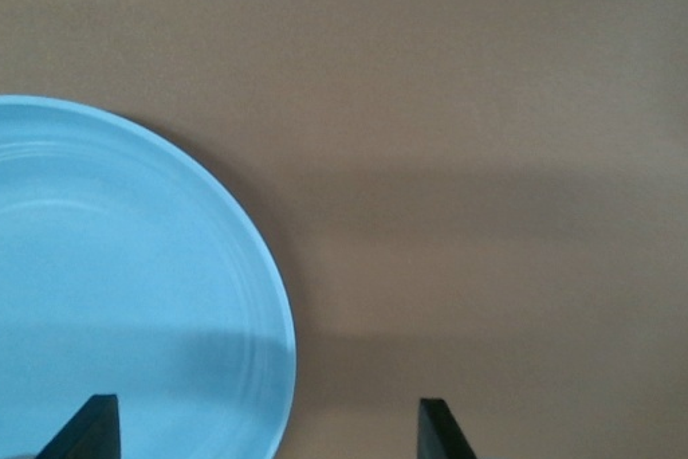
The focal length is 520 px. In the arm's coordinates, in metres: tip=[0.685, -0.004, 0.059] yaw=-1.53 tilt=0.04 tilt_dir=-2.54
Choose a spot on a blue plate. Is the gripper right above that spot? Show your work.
Blue plate: at (65, 261)
Where the gripper would land: (277, 353)
Offset right in the picture ≈ -0.086 m
Offset up in the picture ≈ 0.037 m
Picture right, in the arm's axes = (cos(yaw), sin(yaw)) = (cos(-1.53), sin(-1.53)) = (0.041, -0.999)
Picture up, in the arm's axes = (-sin(yaw), cos(yaw)) = (0.999, 0.041)
Move = offset right × picture right + offset up × picture up = -0.086 × (0.041, -0.999) + 0.037 × (0.999, 0.041) = (0.033, 0.087) m
Goal = tip + move = (0.685, -0.004) + (0.033, 0.087) = (0.718, 0.083) m
Distance to move = √(0.033² + 0.087²) = 0.093 m
Lined up (within 0.02 m)? 0.093 ≥ 0.02, so no
